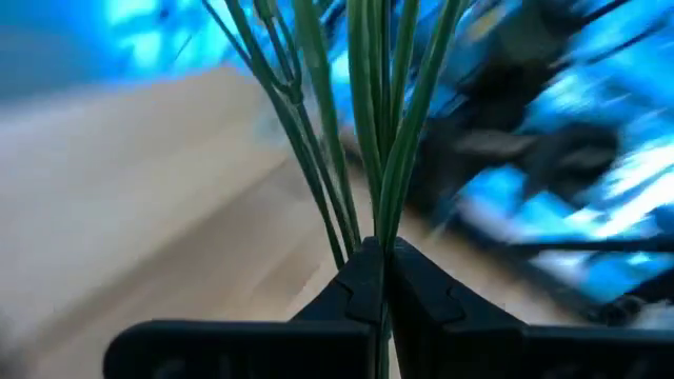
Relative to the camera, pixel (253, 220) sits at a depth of 47.9cm.
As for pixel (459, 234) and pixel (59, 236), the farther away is pixel (459, 234).
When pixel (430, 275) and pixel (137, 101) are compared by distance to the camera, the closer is pixel (430, 275).
